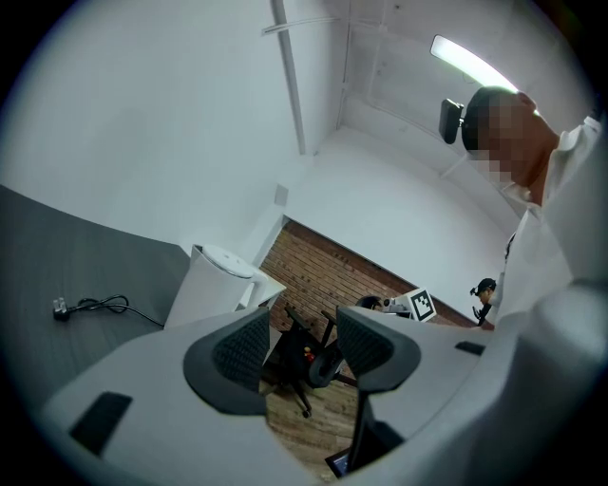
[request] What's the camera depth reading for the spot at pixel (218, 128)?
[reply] Around 0.58 metres.
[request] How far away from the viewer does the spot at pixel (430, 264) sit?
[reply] Around 1.31 metres.
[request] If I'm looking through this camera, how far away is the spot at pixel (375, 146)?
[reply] Around 1.63 metres.
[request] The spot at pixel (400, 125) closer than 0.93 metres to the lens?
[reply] No.
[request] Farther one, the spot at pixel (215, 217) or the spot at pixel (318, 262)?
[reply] The spot at pixel (318, 262).
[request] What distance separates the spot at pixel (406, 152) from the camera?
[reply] Around 1.56 metres.
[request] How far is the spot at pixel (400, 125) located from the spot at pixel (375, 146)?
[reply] Around 0.43 metres.
